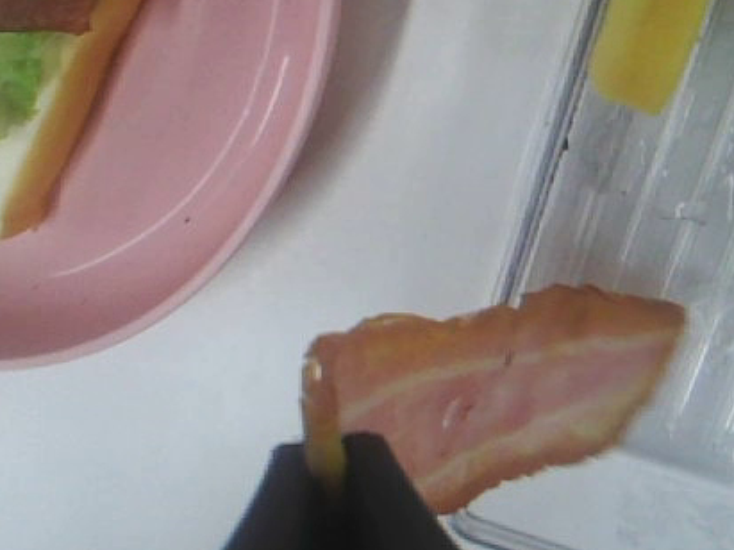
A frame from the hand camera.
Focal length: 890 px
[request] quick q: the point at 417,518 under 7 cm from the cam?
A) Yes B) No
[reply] B
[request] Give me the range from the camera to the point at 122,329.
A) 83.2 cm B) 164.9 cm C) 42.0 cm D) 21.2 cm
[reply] D
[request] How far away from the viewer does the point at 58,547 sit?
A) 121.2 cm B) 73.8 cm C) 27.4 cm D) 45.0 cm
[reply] C
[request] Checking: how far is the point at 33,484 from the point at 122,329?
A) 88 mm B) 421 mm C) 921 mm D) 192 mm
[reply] A
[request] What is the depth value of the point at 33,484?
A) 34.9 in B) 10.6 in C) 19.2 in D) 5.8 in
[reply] B
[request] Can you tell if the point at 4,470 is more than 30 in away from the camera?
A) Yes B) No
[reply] B
